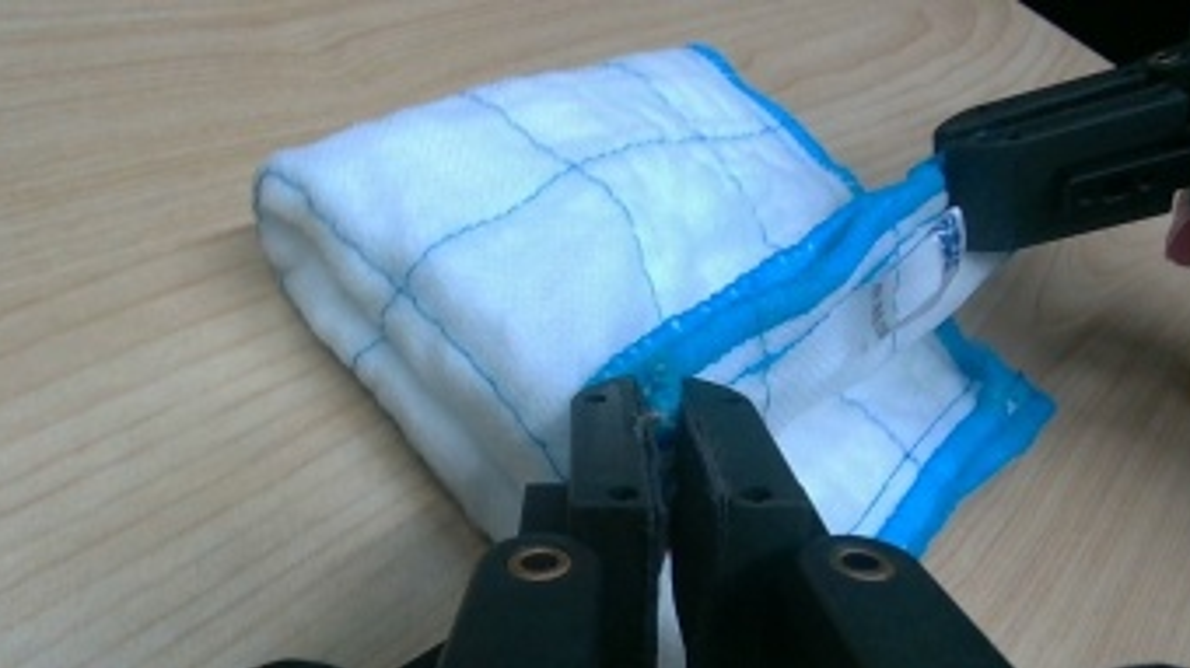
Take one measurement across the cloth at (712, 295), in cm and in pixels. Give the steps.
Actual span: about 13.6 cm
Opposite edges: (281, 281), (960, 304)
Span in the image = sqrt((960 - 281)^2 + (304 - 281)^2) = 679 px
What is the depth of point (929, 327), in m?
0.156
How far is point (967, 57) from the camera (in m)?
0.322
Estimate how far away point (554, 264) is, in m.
0.131
